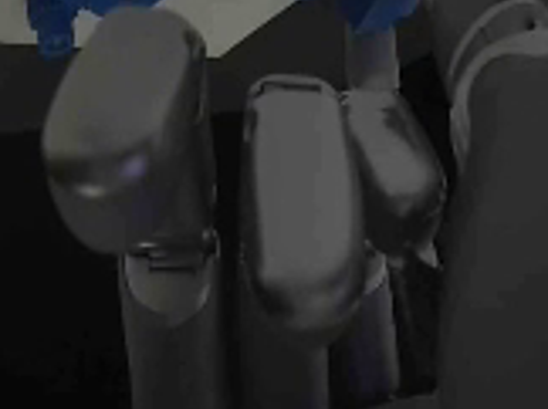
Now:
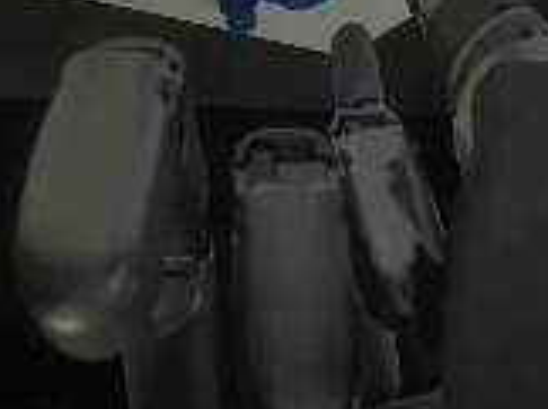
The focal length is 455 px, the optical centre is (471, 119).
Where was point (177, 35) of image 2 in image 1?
[3, 57]
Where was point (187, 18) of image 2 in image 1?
[0, 39]
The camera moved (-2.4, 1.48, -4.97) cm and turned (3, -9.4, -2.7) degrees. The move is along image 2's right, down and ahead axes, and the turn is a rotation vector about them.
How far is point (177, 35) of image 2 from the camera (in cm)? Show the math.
Same point in image 1: (3, 57)
Lens distortion: too large to triangulate
Estimated depth ≈ 23.4 cm
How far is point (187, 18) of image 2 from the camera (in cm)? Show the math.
Same point in image 1: (0, 39)
Lens distortion: too large to triangulate
Estimated depth ≈ 22.4 cm
